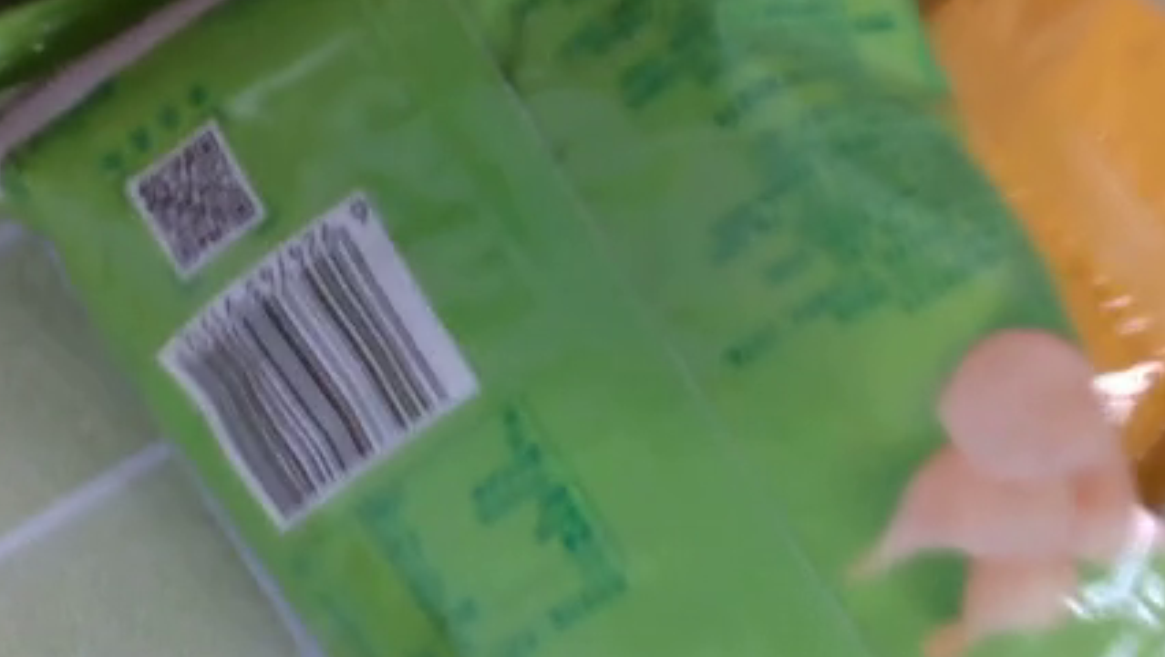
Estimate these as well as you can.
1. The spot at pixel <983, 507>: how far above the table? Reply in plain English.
It's 7.4 centimetres up.
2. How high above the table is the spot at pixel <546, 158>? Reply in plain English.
It's 6.5 centimetres up.
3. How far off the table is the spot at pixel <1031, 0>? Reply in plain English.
It's 2.2 centimetres up.
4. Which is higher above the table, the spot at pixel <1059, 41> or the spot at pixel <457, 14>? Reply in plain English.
It's the spot at pixel <457, 14>.
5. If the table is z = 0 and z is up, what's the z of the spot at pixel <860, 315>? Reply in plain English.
Its height is 7.8 centimetres.
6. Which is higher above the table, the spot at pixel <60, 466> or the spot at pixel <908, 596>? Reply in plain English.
The spot at pixel <908, 596> is higher.
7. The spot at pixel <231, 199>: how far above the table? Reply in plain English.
Its height is 5.5 centimetres.
